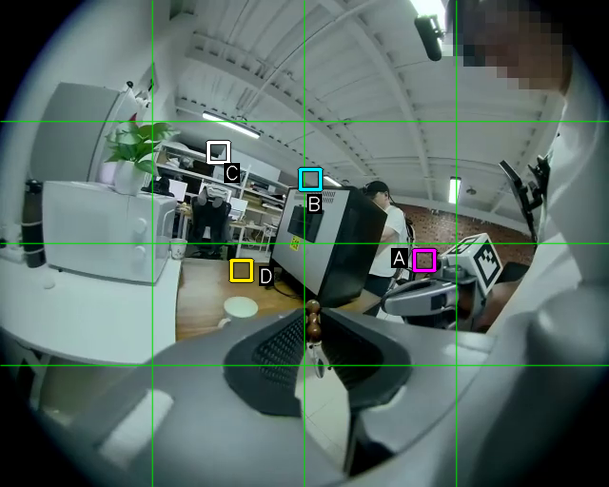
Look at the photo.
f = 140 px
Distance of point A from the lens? 3.15 metres
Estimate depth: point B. 4.51 metres
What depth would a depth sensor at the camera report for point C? 3.43 metres
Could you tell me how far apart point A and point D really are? 4.22 metres
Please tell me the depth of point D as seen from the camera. 0.69 metres
